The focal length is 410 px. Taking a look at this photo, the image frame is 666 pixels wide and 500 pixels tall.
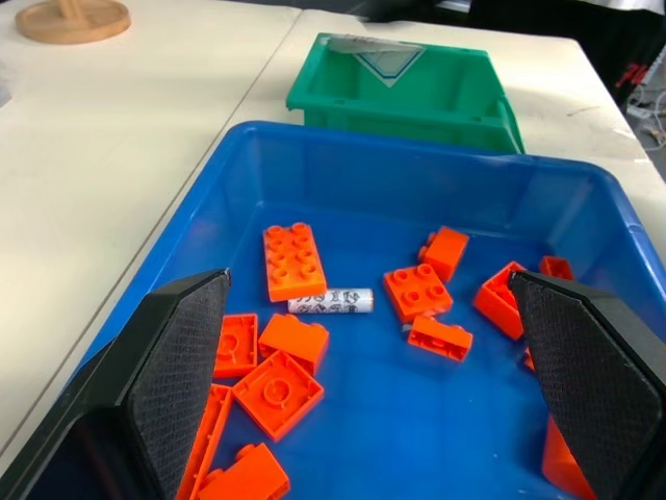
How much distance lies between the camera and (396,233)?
280 millimetres

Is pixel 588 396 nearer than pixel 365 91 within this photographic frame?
Yes

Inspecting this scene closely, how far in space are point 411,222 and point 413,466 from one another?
158mm

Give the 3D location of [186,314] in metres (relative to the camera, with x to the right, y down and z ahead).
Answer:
(-0.027, 0.011, 0.076)

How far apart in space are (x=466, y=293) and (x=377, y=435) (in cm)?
10.3

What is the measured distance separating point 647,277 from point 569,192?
8.4 cm

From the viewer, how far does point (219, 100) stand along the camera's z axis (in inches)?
16.42

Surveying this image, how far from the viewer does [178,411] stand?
70 mm

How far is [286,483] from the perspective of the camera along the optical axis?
0.543 feet

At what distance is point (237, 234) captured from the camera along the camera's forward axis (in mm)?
262

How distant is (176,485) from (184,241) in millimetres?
143

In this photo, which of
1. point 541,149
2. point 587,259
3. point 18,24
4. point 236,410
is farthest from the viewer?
point 18,24

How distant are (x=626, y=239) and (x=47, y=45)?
0.615 meters

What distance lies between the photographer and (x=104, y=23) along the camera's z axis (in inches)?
20.15

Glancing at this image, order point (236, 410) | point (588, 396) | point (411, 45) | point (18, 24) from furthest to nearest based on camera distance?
point (18, 24)
point (411, 45)
point (236, 410)
point (588, 396)

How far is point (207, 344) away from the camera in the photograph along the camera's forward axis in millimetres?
86

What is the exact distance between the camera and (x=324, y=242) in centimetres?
27.3

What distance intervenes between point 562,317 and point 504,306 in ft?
0.490

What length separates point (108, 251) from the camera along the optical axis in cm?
27.0

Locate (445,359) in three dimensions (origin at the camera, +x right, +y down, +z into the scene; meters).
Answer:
(0.060, 0.056, 0.217)

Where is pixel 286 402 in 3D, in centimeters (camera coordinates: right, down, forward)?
(-2.1, 6.8, 18.8)

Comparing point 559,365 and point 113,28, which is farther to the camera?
point 113,28
